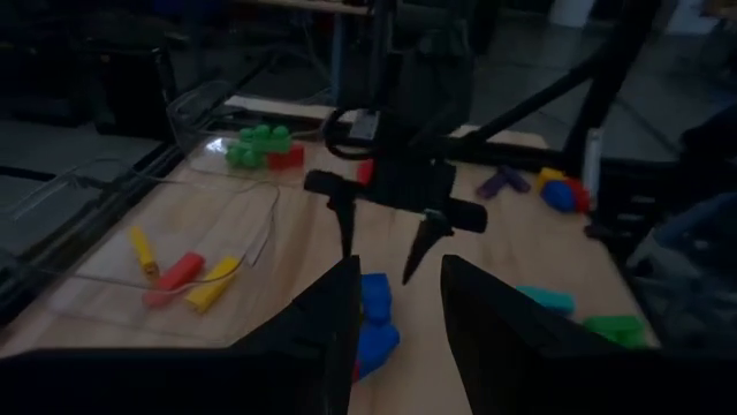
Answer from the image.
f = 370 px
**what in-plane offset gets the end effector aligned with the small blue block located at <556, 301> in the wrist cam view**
The planar move that aligns the end effector with the small blue block located at <556, 301> is 22.1 centimetres right and 20.9 centimetres down.

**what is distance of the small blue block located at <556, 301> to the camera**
The picture puts the small blue block located at <556, 301> at a depth of 46.4 centimetres.

